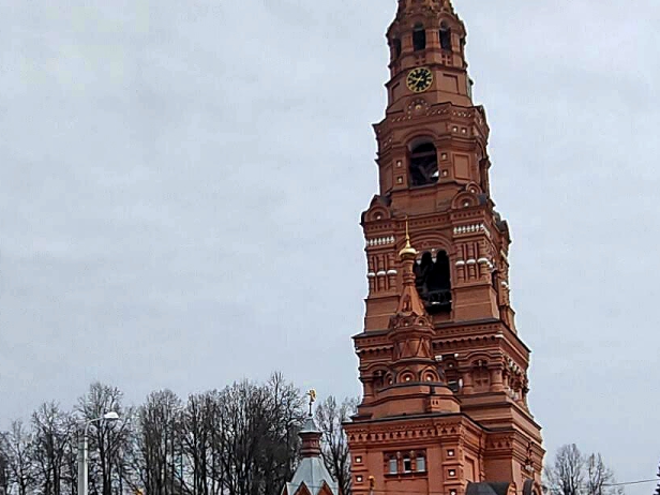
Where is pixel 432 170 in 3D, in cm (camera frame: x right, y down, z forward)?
(479, -359, 6124)

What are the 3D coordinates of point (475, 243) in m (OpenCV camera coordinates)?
(6.59, -0.08, 58.74)

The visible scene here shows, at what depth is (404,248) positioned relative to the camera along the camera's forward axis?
5792cm

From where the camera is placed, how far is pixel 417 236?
59.3 meters

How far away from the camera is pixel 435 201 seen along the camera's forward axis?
5985cm

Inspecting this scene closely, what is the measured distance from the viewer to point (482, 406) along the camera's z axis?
184ft

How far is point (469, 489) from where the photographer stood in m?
51.6

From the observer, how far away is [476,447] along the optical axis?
5396 cm

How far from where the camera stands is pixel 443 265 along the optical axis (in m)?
59.7

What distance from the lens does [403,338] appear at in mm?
54384

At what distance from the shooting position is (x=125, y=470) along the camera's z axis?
77.6m

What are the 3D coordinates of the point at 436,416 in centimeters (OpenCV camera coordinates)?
(428, 701, 5153)
